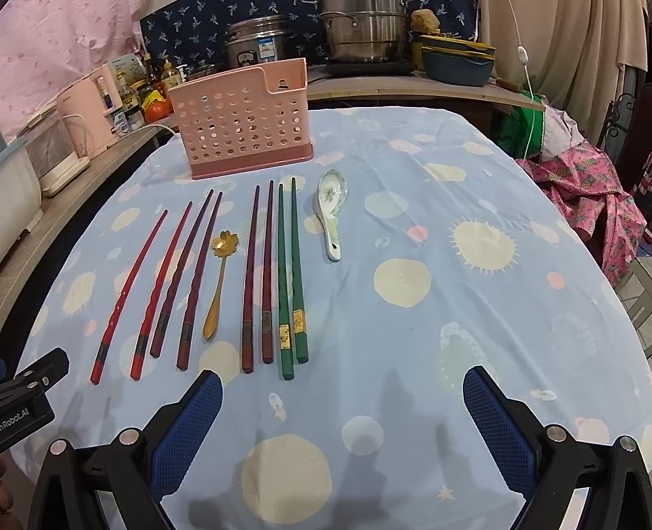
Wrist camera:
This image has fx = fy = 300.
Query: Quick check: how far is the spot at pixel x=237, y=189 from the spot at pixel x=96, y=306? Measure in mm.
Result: 221 mm
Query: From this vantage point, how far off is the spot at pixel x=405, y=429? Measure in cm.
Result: 14.8 cm
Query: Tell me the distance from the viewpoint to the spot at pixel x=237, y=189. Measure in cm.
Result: 36.0 cm
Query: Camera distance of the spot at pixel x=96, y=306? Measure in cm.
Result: 24.9 cm
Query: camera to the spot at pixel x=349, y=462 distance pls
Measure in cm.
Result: 13.8 cm
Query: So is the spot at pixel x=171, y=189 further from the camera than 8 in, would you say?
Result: yep
